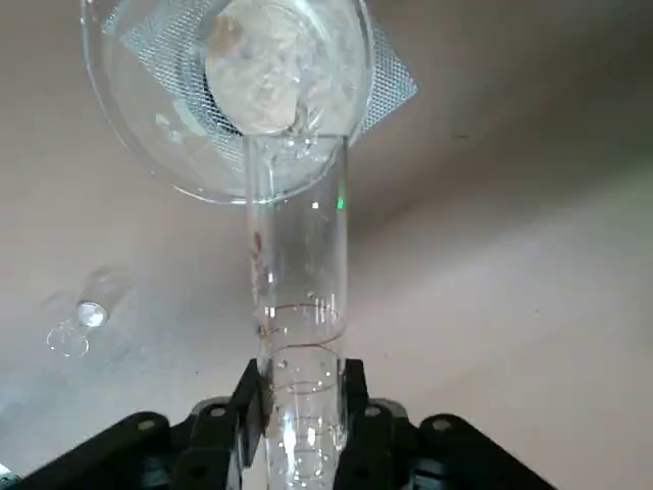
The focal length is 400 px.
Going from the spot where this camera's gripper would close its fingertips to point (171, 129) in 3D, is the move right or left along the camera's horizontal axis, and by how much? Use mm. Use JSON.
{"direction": "left", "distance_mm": 92}

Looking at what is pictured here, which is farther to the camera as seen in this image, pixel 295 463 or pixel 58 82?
pixel 58 82

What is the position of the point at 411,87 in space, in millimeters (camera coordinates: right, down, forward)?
(52, -102, 245)

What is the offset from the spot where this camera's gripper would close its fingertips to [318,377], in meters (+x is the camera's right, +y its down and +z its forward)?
(0.005, -0.007, -0.021)

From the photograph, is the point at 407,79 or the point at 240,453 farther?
the point at 407,79

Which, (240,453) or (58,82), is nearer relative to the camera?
(240,453)

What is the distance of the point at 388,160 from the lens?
39.1 centimetres

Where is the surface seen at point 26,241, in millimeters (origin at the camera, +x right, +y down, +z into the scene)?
(-306, -9, 397)

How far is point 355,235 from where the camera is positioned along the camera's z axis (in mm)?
421

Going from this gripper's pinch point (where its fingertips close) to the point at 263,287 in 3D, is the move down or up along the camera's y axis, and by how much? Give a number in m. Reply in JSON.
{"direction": "up", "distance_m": 0.039}

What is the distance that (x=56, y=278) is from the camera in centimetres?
41.5

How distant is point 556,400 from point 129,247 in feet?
1.890

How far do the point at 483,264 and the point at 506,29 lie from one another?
0.235 metres

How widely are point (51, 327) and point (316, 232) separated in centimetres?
44.8

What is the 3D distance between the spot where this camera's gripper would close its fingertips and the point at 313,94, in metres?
0.165

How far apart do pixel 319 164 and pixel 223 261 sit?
1.068ft

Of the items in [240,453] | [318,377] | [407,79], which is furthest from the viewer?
[407,79]

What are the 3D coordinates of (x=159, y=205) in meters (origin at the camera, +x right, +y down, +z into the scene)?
(-0.168, -0.045, 0.392)

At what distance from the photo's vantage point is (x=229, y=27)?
0.728 ft

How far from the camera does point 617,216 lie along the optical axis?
17.10 inches

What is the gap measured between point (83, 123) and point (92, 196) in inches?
2.72

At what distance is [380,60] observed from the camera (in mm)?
238

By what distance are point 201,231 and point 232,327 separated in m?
0.120

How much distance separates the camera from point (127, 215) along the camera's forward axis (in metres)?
0.394

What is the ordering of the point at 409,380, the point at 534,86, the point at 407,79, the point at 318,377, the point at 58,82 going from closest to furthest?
the point at 318,377 → the point at 407,79 → the point at 58,82 → the point at 534,86 → the point at 409,380

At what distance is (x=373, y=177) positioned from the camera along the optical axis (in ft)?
1.302

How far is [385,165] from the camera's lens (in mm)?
394
